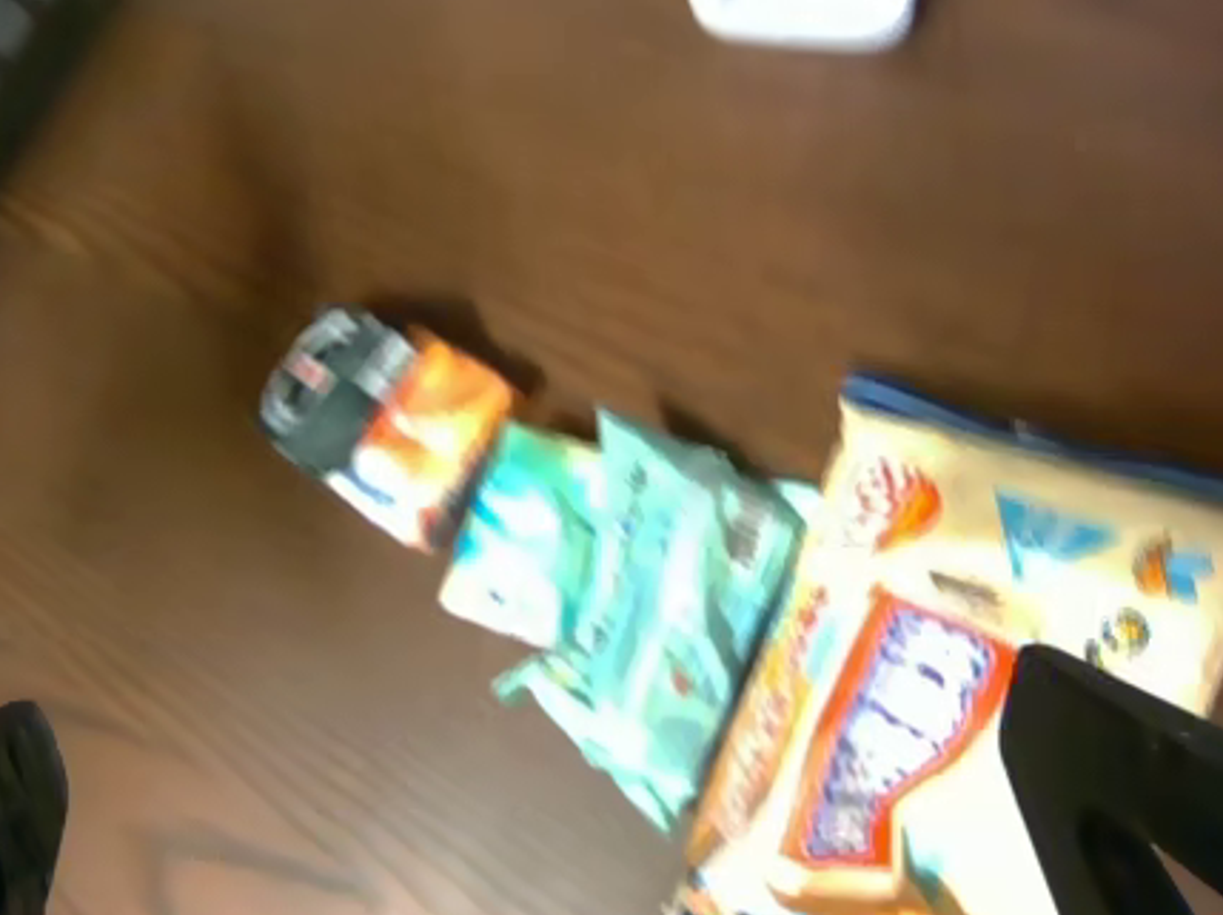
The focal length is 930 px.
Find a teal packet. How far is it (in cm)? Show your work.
Pixel: (634, 682)
Edges: (593, 763), (711, 451)
Span in the image = √((711 − 593)² + (763 − 451)²) = 334 px
Real span ≈ 11.0 cm
Distance from the camera = focal length × real span ÷ span in the image = 930 × 11.0 ÷ 334 = 30.6 cm
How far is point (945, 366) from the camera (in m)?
0.329
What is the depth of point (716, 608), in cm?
30.2
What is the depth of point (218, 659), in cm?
38.8
